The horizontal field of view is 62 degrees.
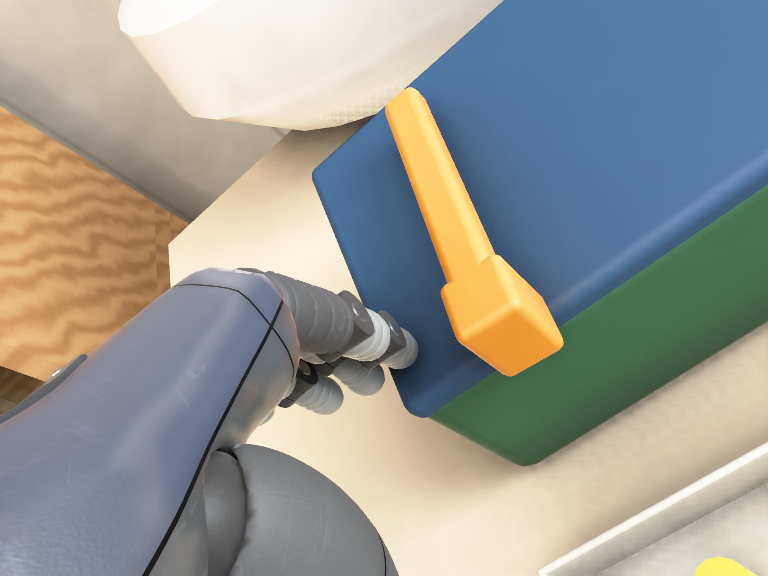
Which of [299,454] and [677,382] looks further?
[299,454]

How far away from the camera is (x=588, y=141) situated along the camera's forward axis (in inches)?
8.54

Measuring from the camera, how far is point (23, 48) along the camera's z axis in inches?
37.46

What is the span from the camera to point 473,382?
216mm

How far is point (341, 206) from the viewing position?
0.28 metres

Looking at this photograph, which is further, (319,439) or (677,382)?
(319,439)

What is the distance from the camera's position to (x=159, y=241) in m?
0.96

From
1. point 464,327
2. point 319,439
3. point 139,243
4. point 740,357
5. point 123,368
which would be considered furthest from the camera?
point 139,243

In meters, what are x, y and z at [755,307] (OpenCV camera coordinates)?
(0.135, 0.007, 0.231)

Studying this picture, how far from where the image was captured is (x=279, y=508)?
0.310 feet

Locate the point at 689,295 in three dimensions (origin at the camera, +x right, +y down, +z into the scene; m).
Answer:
(0.103, 0.003, 0.214)

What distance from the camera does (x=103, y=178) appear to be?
3.100ft

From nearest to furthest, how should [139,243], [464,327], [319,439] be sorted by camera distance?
1. [464,327]
2. [319,439]
3. [139,243]

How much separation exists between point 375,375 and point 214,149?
3.330 ft

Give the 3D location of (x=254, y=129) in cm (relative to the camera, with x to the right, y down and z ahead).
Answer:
(-23.3, -28.5, 114.5)

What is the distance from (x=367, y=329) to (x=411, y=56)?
9.53 inches

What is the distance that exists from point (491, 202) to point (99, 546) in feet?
0.60

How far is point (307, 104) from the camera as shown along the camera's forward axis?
1.371 ft

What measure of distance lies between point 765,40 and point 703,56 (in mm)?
17

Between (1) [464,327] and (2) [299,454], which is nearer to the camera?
(1) [464,327]

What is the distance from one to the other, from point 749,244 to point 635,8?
93 mm

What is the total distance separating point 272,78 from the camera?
39.6 cm

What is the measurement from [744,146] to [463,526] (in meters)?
0.20
